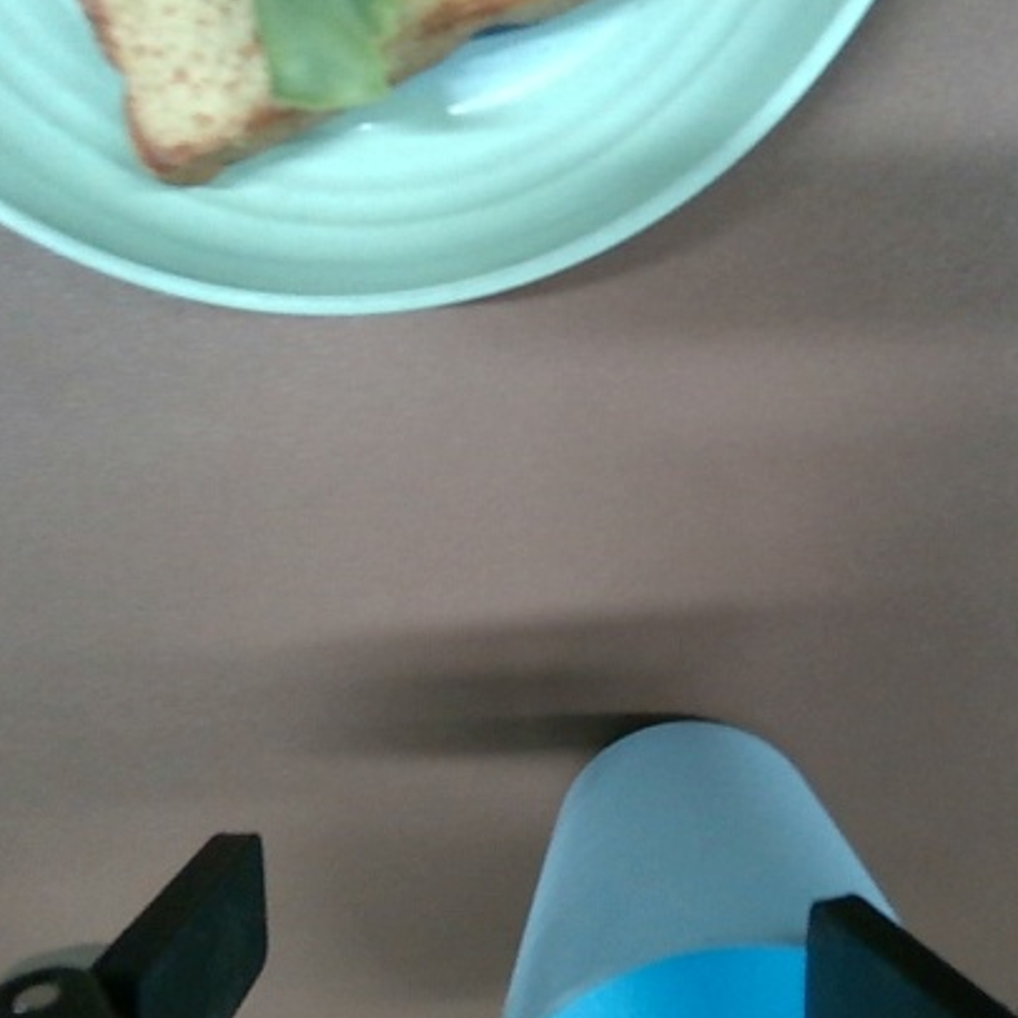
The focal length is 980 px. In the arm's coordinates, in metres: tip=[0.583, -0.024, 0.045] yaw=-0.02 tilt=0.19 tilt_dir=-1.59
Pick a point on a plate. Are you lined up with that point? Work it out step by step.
Plate: at (512, 164)
Spot straight below the gripper: (551, 894)
Gap right in the image ~ -0.004 m
Gap up in the image ~ 0.120 m
Image right, in the arm's axes = (cos(yaw), sin(yaw)) = (cos(-0.02), sin(-0.02)) = (1.000, -0.020)
Image up, in the arm's axes = (-sin(yaw), cos(yaw)) = (0.020, 1.000)
Move = gap right * image right + gap up * image up = -0.004 * (1.000, -0.020) + 0.120 * (0.020, 1.000) = (-0.002, 0.120) m
Target = tip + move = (0.583, -0.024) + (-0.002, 0.120) = (0.581, 0.096) m
Length of the move = sqrt((-0.002)**2 + 0.120**2) = 0.120 m
Lined up (within 0.02 m)? 0.120 >= 0.02, so no
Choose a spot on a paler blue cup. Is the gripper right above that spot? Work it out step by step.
Paler blue cup: at (658, 986)
Spot straight below the gripper: (551, 894)
Gap right in the image ~ 0.017 m
Gap up in the image ~ 0.011 m (measured parallel to the ground, though from here the point appears below the landing spot)
Image right, in the arm's axes = (cos(yaw), sin(yaw)) = (cos(-0.02), sin(-0.02)) = (1.000, -0.020)
Image up, in the arm's axes = (-sin(yaw), cos(yaw)) = (0.020, 1.000)
Move = gap right * image right + gap up * image up = 0.017 * (1.000, -0.020) + 0.011 * (0.020, 1.000) = (0.017, 0.011) m
Target = tip + move = (0.583, -0.024) + (0.017, 0.011) = (0.600, -0.013) m
Length of the move = sqrt(0.017**2 + 0.011**2) = 0.02025 m
Lined up (within 0.02 m)? 0.02025 >= 0.02, so no
